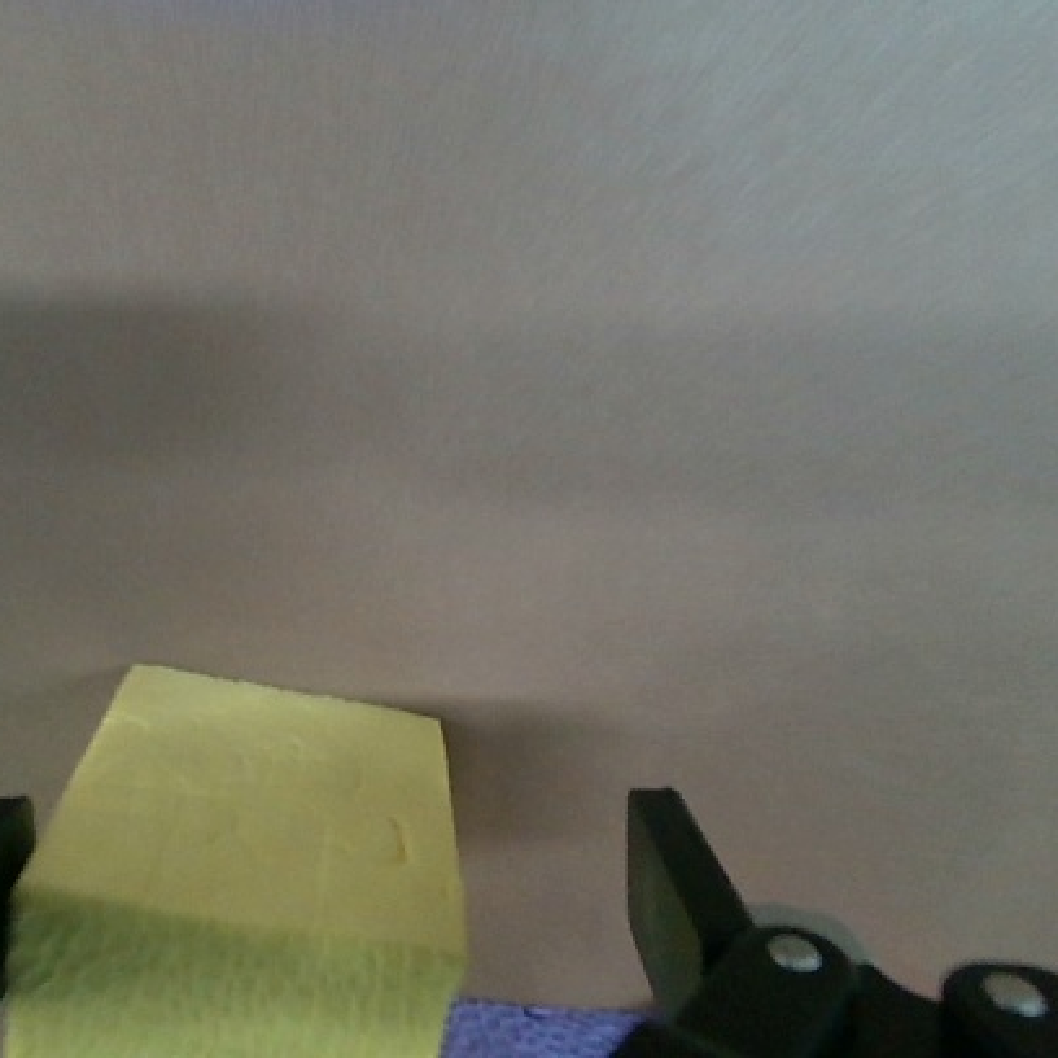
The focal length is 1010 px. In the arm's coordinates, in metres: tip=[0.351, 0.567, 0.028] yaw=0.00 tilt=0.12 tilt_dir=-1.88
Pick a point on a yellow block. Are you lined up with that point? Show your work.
Yellow block: pixel (255, 849)
Where the gripper would land: (336, 804)
Offset right in the picture ≈ -0.010 m
Offset up in the picture ≈ 0.006 m, after correcting for the viewing angle (in raw pixels, the point is below the landing spot)
Picture right, in the arm's axes = (cos(yaw), sin(yaw)) = (cos(0.00), sin(0.00)) = (1.000, 0.000)
Picture up, in the arm's axes = (-sin(yaw), cos(yaw)) = (0.000, 1.000)
Move = offset right · picture right + offset up · picture up = -0.010 · (1.000, 0.000) + 0.006 · (0.000, 1.000) = (-0.010, 0.006) m
Target = tip + move = (0.351, 0.567) + (-0.010, 0.006) = (0.341, 0.573) m
Length of the move = √((-0.010)² + 0.006²) = 0.012 m
Lined up (within 0.02 m)? 0.012 < 0.02, so yes
